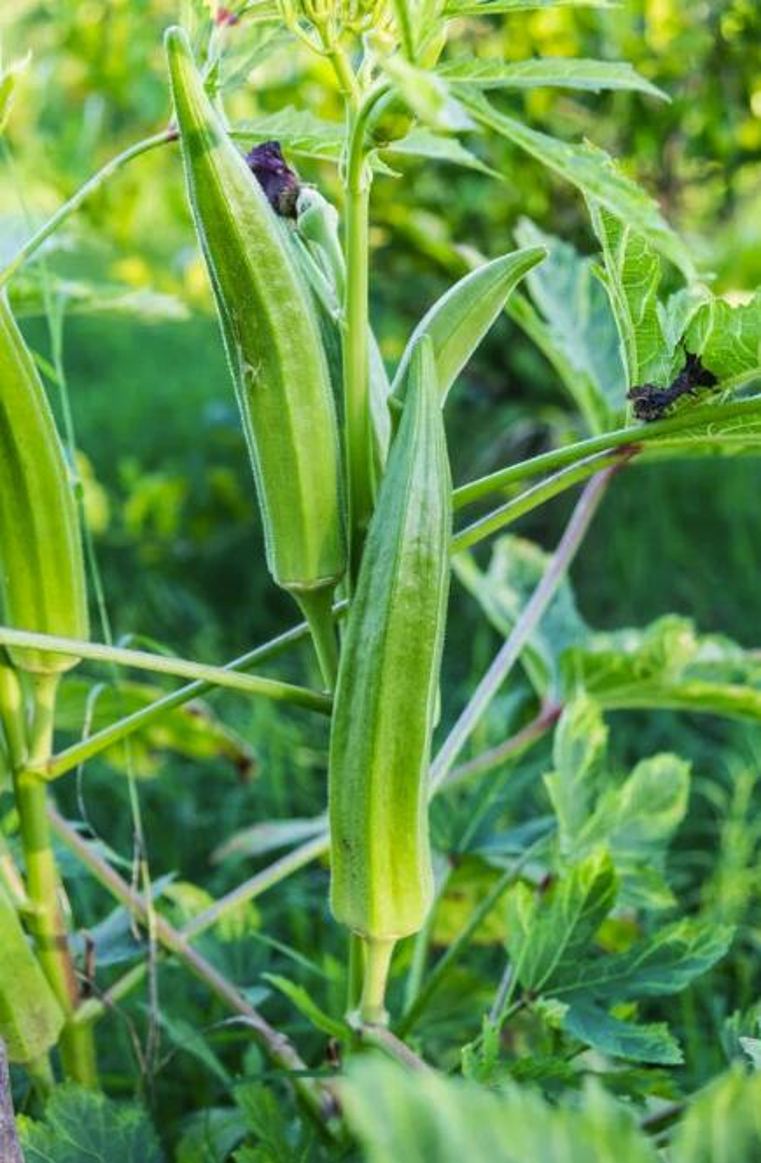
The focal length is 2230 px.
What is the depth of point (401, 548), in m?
0.513
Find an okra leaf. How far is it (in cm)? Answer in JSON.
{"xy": [588, 177], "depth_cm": 46.0}
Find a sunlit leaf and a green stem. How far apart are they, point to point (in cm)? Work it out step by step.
Sunlit leaf: pixel (546, 74), depth ≈ 49.2 cm
Green stem: pixel (359, 324), depth ≈ 50.4 cm
Offset across the image ≈ 6.8 cm
Depth offset = 50.4 - 49.2 = 1.2 cm
Distance = √(offset across the image² + depth offset²) = √(6.8² + 1.2²) = 6.9 cm
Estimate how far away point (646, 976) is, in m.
0.584
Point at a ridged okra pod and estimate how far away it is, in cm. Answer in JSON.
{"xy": [392, 693], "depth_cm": 51.9}
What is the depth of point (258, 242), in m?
0.516
